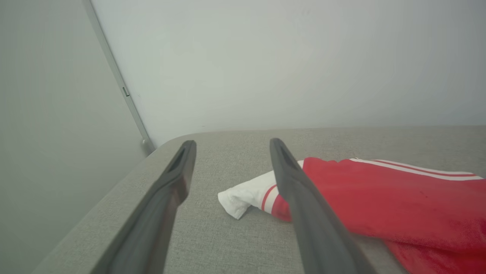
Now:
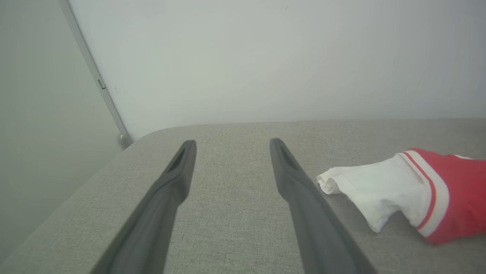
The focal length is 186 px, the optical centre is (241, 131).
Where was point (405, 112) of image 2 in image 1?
[432, 117]
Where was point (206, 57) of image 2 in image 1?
[225, 65]
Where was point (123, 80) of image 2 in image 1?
[145, 87]
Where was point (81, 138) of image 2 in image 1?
[107, 143]
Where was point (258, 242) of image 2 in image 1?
[288, 254]
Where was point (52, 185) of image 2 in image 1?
[81, 188]
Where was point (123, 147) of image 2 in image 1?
[146, 153]
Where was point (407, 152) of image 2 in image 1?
moved
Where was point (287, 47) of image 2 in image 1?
[307, 53]
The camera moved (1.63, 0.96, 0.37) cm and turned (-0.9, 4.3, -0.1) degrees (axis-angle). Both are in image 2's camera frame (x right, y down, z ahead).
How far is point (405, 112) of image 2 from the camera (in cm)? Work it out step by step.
Same point in image 1: (432, 117)
Lens distortion: too large to triangulate
Depth ≈ 55.2 cm
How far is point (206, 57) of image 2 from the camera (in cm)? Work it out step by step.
Same point in image 1: (225, 65)
Lens distortion: small
Corrected for the turn = (225, 65) rotated by (0.9, -4.3, 0.1) degrees = (211, 61)
Shift in x = 211 - 206 = 5 px, too small to triangulate
Depth ≈ 57.6 cm
